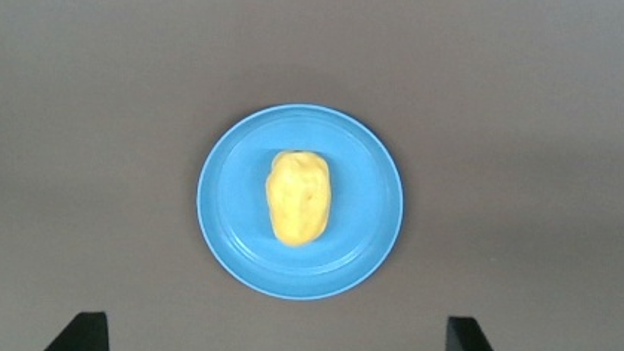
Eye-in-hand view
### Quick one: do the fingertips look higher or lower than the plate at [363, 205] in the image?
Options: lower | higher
lower

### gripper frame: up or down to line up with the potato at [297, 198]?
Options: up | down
down

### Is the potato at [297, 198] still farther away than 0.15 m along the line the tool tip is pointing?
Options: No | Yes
Yes

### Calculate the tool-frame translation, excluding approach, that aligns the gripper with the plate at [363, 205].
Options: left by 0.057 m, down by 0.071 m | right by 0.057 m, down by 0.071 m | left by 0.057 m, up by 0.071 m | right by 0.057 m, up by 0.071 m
right by 0.057 m, down by 0.071 m

